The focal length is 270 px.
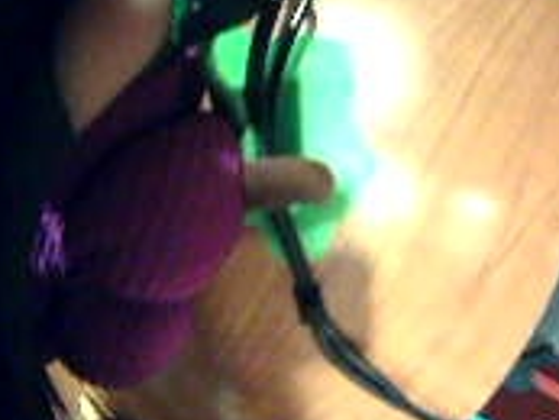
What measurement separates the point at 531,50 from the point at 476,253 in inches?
3.59

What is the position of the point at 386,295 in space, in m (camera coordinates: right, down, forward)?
(0.034, 0.029, 0.081)

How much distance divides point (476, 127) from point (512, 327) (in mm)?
90

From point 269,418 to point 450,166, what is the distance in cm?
12.7

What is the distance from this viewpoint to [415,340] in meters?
0.081

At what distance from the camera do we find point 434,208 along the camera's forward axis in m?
0.075

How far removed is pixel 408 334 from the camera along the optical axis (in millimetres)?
81

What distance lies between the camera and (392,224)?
7.7cm

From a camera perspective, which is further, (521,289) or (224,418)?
(224,418)

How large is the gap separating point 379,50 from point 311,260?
7.0cm

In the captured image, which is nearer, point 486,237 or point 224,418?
point 486,237

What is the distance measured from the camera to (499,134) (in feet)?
0.221

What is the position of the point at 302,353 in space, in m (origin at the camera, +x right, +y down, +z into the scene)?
(0.004, 0.051, 0.089)

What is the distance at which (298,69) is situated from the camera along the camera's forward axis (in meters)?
0.074

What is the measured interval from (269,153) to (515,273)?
10.2 centimetres

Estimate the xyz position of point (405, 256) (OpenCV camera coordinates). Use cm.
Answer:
(4.0, 1.5, 7.8)

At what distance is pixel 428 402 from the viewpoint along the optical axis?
0.083 m

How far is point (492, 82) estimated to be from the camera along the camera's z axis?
0.065 metres

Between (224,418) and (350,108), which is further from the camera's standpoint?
(224,418)

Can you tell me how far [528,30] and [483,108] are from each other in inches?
1.98

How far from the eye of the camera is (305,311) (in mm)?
78
